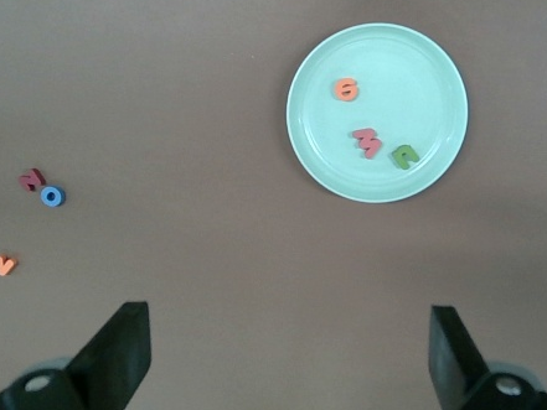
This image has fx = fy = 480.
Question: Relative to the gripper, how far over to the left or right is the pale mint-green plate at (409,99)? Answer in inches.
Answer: Maybe 4.3 in to the right.

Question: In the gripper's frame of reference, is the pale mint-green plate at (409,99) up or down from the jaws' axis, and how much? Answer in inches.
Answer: Move 2.5 in up.

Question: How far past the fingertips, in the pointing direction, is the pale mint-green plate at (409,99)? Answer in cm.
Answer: 38.7 cm forward.

